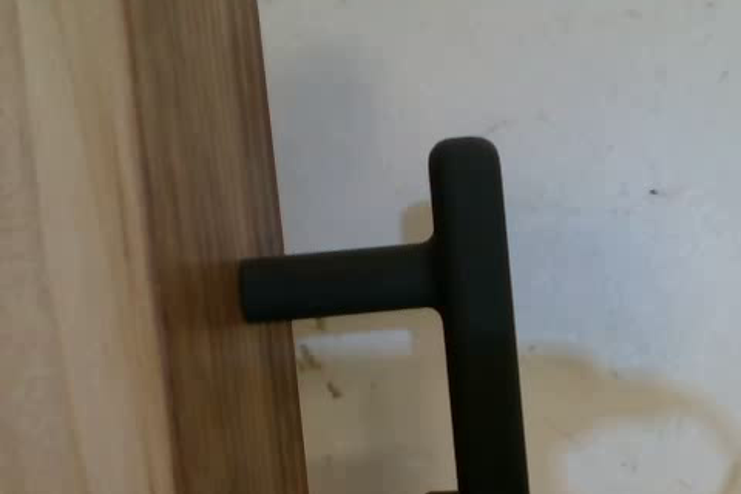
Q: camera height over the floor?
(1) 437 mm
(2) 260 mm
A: 2
